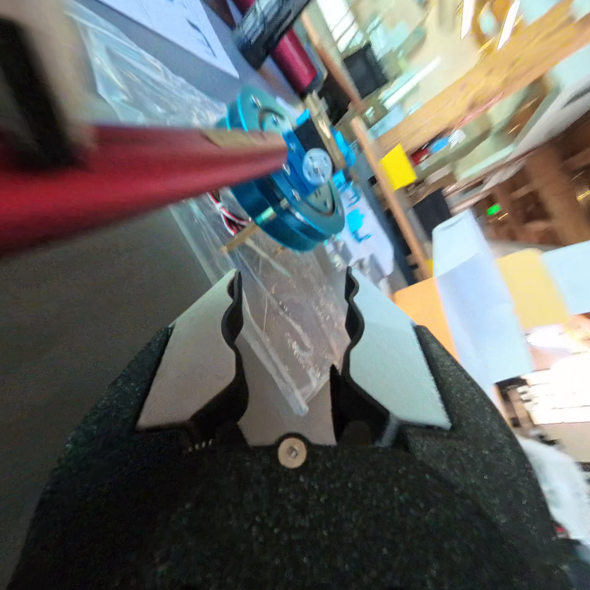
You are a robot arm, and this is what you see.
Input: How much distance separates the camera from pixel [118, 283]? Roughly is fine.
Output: Around 0.13 m.
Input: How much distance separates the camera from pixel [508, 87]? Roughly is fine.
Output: Around 1.89 m.
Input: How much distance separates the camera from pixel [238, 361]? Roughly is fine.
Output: Around 0.08 m.
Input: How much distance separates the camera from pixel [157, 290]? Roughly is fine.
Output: Around 0.15 m.
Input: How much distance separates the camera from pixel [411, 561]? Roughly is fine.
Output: Around 0.04 m.
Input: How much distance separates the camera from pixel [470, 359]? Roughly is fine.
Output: Around 0.57 m.
